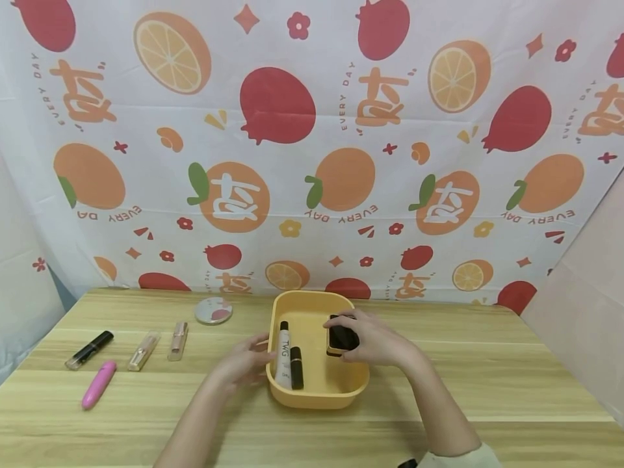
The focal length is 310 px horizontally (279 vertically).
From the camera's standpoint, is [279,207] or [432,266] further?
[432,266]

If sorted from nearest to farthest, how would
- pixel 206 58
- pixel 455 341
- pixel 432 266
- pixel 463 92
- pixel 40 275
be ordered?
pixel 206 58, pixel 463 92, pixel 40 275, pixel 455 341, pixel 432 266

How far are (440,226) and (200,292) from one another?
1.807 ft

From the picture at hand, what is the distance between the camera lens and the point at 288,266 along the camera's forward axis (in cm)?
65.9

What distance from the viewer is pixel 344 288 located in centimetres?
72.2

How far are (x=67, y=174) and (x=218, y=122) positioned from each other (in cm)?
27.8

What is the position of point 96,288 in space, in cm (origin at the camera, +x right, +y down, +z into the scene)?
(-46.8, 13.0, 65.4)

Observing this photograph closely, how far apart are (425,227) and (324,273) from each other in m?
0.24

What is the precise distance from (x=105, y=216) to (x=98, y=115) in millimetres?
203

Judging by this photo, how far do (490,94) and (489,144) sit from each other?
9.7cm

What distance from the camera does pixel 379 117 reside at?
0.48 metres

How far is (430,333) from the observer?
2.183ft

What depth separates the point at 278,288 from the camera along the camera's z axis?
69.2 cm

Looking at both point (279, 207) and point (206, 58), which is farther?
point (279, 207)

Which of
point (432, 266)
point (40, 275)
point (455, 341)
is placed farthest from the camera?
point (432, 266)

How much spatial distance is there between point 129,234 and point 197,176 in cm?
20.0

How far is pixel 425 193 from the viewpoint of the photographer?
588 millimetres

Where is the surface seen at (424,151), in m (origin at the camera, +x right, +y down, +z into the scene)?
(0.193, -0.158, 0.532)

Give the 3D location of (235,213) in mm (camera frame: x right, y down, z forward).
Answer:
(-142, -43, 565)

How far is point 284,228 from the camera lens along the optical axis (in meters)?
0.59

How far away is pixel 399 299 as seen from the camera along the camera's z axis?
0.77 metres

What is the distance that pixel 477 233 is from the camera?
2.215ft

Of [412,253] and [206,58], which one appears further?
[412,253]
